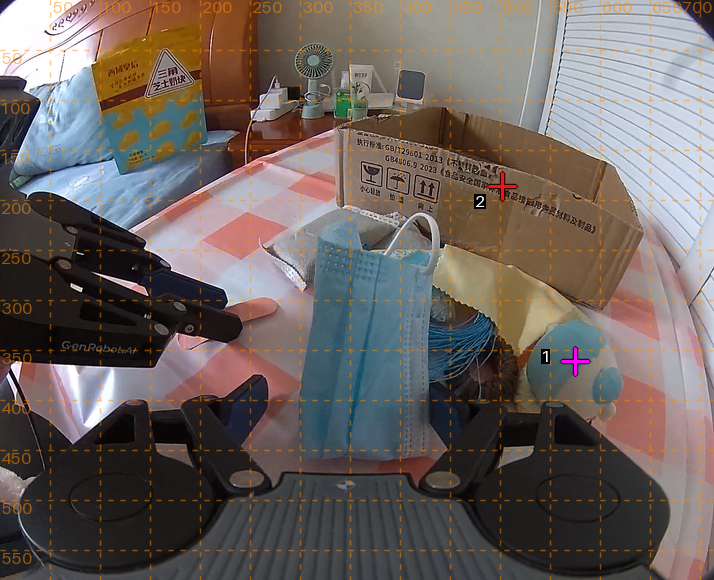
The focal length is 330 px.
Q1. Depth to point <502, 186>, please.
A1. 0.20 metres.

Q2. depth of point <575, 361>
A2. 0.12 metres.

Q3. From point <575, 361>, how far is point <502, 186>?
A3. 0.13 metres.

